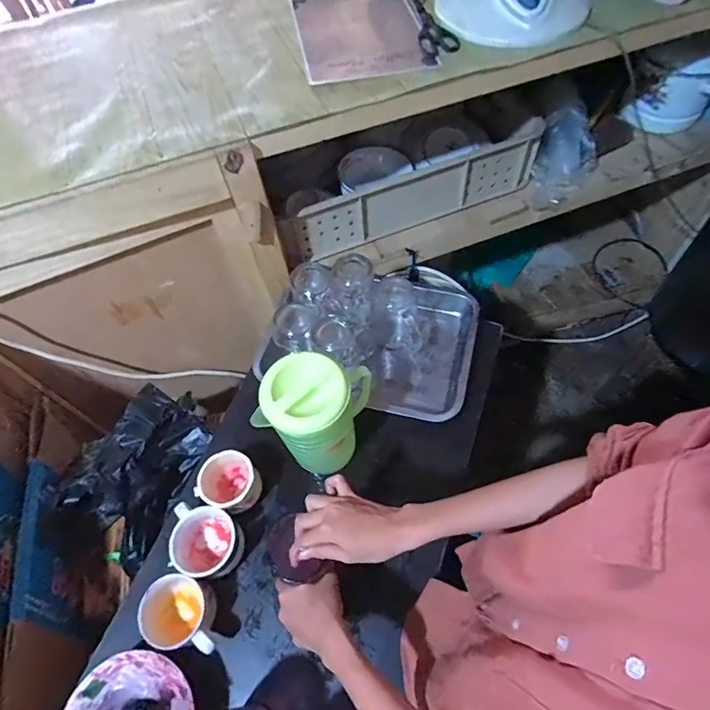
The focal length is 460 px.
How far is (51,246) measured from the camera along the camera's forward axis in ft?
2.249

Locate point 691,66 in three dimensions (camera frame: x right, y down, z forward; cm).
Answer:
(77.0, -65.9, 105.2)

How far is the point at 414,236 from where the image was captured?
3.247 feet

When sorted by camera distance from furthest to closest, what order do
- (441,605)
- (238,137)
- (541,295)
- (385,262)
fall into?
1. (541,295)
2. (385,262)
3. (238,137)
4. (441,605)

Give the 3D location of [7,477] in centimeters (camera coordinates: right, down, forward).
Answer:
(-54.0, 19.0, 71.6)

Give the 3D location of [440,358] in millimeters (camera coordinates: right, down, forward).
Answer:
(149, 6, 802)

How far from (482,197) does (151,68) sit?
2.234 ft

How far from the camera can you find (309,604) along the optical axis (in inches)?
20.11

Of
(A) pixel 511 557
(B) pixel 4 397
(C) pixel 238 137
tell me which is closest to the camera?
(A) pixel 511 557

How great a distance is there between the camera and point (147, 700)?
547 millimetres

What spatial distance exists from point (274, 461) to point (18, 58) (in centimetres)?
85.9

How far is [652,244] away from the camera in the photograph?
1.618 metres

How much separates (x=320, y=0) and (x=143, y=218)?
542 millimetres

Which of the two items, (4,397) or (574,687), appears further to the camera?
(4,397)

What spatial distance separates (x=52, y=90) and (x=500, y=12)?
0.757 meters

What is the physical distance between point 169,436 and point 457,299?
55.2 centimetres

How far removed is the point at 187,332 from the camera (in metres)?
0.945

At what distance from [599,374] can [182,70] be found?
4.867 ft

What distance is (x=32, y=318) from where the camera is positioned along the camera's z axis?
76.8 centimetres

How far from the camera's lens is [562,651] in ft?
1.057

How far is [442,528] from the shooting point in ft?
1.573

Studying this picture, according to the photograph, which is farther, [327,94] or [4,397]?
[4,397]

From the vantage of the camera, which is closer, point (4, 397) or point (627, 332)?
point (4, 397)
